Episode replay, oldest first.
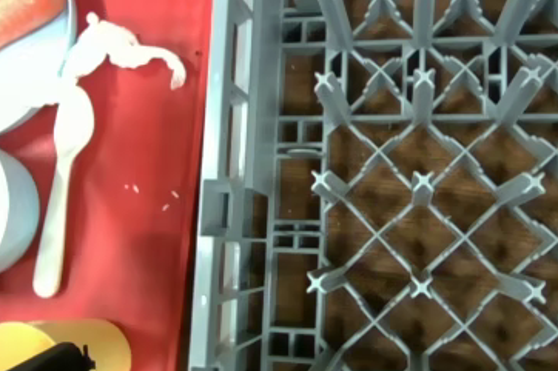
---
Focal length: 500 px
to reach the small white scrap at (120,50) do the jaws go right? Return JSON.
{"result": false}
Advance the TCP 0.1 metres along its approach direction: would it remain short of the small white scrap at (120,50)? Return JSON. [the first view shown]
{"result": true}
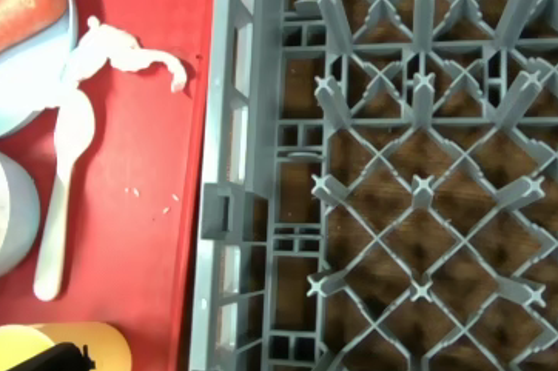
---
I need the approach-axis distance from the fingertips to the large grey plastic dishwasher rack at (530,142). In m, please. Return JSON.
{"result_m": 0.225}
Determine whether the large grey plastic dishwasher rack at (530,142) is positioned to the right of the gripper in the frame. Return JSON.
{"result": true}
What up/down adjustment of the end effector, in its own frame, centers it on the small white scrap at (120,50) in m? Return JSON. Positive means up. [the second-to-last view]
{"up_m": 0.009}
